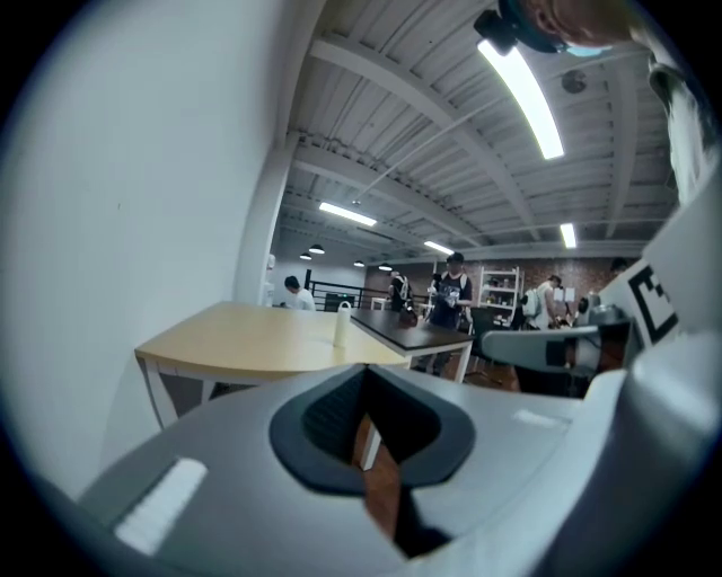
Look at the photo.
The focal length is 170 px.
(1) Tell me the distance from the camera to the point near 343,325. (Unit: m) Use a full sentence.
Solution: The point near 343,325 has a depth from the camera of 0.71 metres.
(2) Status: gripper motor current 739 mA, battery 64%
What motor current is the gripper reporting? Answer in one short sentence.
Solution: The gripper motor current is 739 mA.
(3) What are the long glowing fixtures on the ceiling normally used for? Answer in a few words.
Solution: Lighting the room
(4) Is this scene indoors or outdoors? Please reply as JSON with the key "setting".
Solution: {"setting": "indoors"}
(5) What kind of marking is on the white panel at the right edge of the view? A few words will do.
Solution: A blocky black-and-white marker pattern
